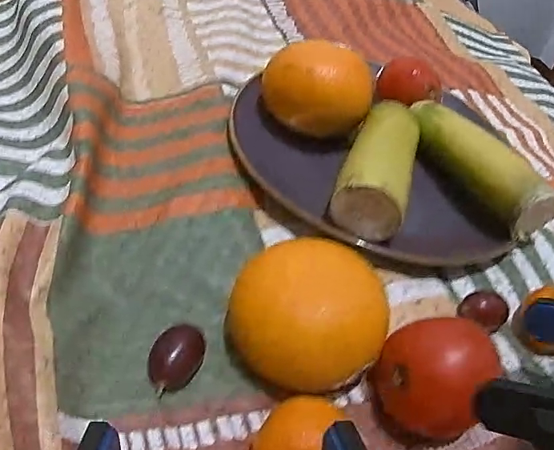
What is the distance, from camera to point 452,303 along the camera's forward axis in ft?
0.758

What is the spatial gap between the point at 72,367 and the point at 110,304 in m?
0.040

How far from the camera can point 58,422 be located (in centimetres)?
14.5

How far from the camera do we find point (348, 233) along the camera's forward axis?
233 mm

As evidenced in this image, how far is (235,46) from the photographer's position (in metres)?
0.369

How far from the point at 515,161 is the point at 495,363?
0.435ft

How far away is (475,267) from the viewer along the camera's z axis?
25.3cm

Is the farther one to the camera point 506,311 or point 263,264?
point 506,311

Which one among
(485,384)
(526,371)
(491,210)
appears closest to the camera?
(485,384)

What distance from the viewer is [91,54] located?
0.967 feet

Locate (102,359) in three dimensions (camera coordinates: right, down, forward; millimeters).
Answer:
(-68, 52, 179)

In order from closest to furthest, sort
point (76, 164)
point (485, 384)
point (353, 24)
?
point (485, 384)
point (76, 164)
point (353, 24)

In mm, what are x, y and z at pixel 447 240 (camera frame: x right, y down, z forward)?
(92, 6, 256)

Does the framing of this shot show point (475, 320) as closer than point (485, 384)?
No

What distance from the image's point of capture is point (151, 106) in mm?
311

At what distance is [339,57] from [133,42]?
0.169 m

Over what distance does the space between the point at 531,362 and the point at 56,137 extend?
28.3 cm

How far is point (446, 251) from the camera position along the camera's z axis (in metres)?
0.242

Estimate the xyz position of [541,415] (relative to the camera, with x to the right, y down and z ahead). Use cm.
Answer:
(8.0, 5.2, 12.2)

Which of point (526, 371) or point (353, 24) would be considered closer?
point (526, 371)

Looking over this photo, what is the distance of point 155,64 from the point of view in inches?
13.62

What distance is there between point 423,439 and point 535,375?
0.240 ft

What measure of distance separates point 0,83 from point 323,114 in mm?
232
